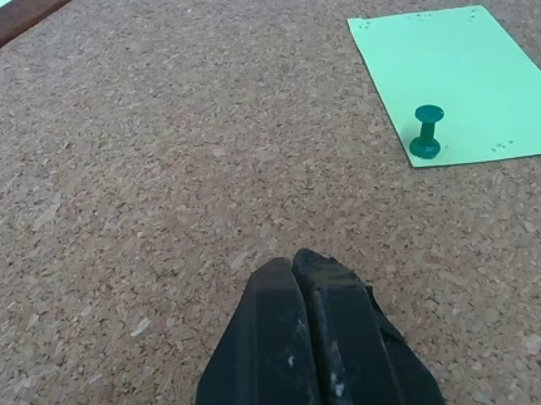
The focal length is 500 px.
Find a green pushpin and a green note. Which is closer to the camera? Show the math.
Green pushpin: pixel (426, 147), depth ≈ 12.9 cm
Green note: pixel (451, 59), depth ≈ 15.8 cm
Compare the depths: 12.9 < 15.8
Answer: green pushpin
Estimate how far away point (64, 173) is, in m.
0.131
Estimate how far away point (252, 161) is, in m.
0.131
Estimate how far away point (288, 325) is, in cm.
7.0
